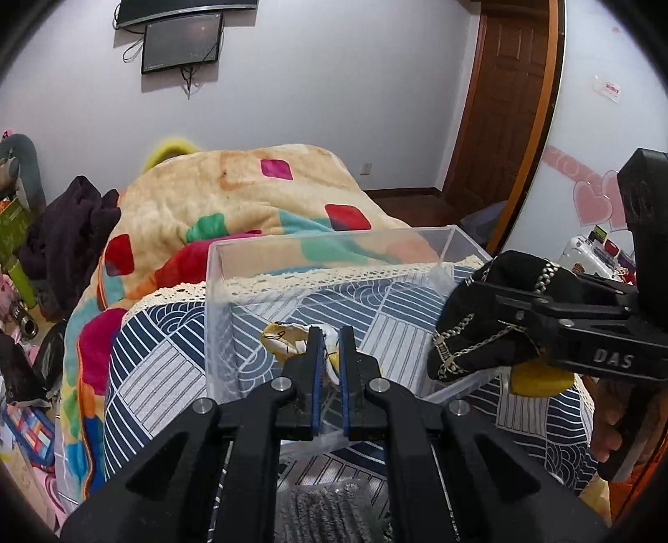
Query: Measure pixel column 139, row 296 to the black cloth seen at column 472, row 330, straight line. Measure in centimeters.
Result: Around 48.5 cm, point to point.
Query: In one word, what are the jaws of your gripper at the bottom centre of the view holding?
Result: Nothing
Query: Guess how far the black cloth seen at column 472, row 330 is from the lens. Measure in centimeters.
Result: I'd say 15.2 cm.
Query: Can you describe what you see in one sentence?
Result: Black gripper jaws are in front of a clear plastic bin on a bed with patterned bedding, while another black gripper on the right is by a black item with a chain, in a room with pale walls and a brown door.
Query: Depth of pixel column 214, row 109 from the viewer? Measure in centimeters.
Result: Somewhere near 104.6 cm.
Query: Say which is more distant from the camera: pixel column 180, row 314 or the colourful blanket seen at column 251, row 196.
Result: Looks like the colourful blanket seen at column 251, row 196.
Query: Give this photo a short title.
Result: Clear bin on a bed
